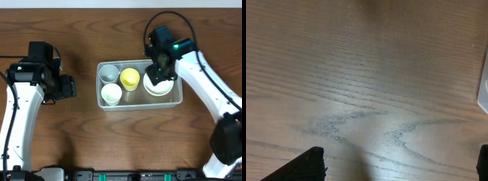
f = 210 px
The camera depth at the surface at (x=478, y=136) is 11 inches.
From where the picture was taken, the surface at (x=275, y=3) is about 9 inches away.
Relative to the camera, the surface at (x=362, y=82) sits at a depth of 10 inches.
